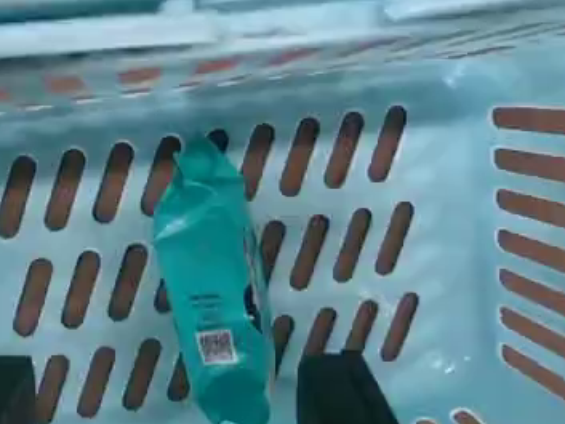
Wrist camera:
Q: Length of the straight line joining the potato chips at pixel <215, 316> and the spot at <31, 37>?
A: 6.8 inches
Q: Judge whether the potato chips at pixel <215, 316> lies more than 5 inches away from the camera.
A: Yes
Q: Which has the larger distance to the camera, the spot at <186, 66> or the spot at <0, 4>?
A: The spot at <186, 66>
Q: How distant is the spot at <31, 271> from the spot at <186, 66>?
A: 6.6 inches
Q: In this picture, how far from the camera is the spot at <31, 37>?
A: 3.7 inches
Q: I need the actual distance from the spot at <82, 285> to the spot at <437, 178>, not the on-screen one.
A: 7.0 inches
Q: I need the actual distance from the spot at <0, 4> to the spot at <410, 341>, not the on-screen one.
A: 11.1 inches
